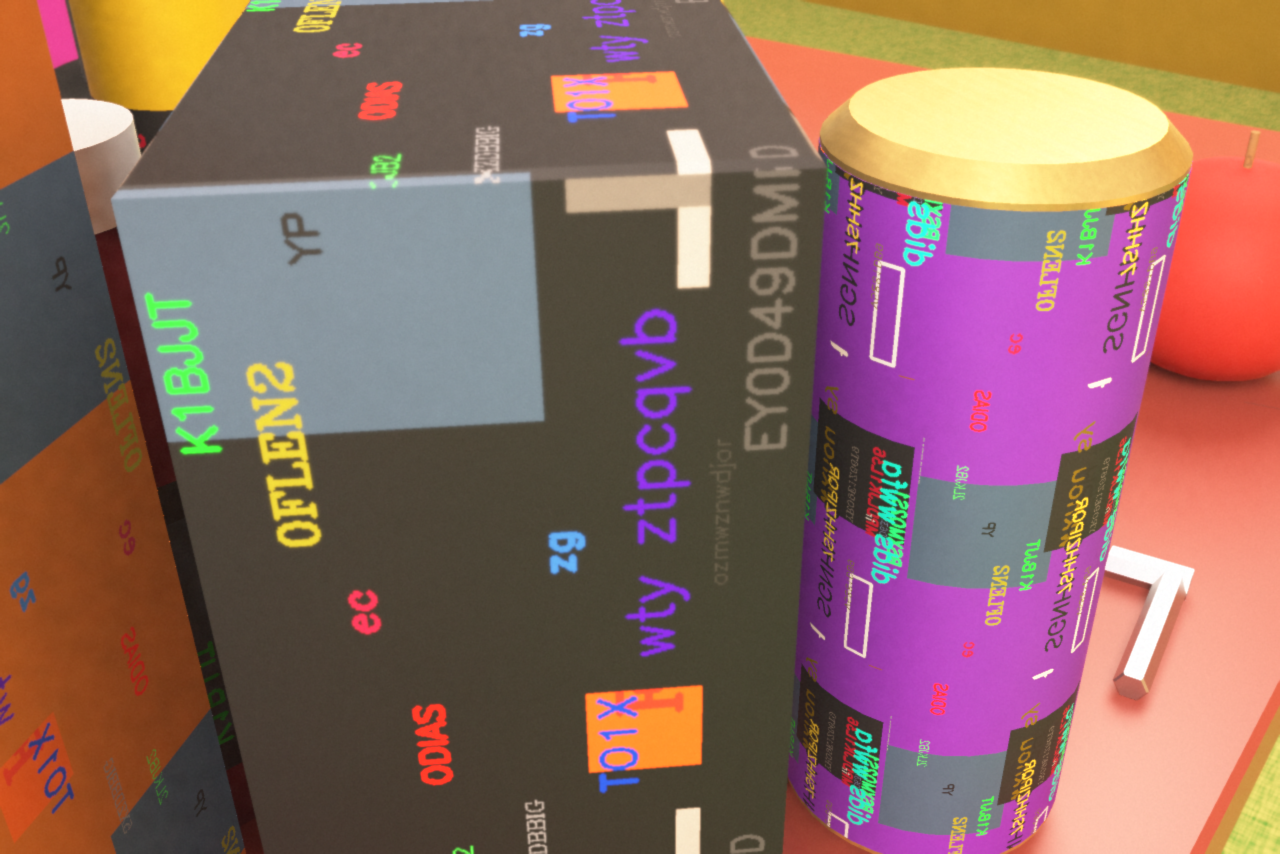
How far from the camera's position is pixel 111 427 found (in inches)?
6.25

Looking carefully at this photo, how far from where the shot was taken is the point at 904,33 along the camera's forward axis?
3.945m

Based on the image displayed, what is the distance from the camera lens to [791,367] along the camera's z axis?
0.388ft

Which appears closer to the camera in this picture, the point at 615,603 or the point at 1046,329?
the point at 615,603

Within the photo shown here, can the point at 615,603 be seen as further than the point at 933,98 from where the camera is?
No

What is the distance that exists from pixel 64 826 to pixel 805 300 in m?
0.114

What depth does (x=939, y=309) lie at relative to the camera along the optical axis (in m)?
0.179

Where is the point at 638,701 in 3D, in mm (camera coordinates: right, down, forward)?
(0, 29, 137)

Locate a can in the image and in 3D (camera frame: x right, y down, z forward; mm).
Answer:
(969, 440), at (48, 2, 188)

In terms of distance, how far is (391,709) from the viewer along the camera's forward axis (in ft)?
0.442

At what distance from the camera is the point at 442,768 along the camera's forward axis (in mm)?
140

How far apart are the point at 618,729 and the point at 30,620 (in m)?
0.069

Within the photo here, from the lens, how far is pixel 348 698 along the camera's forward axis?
0.133m

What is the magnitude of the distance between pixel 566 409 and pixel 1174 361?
306 millimetres

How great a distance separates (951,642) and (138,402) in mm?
133

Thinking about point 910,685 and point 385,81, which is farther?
point 910,685

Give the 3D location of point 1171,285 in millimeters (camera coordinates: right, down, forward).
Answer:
(148, -40, 363)

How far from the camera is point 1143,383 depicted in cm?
19.7
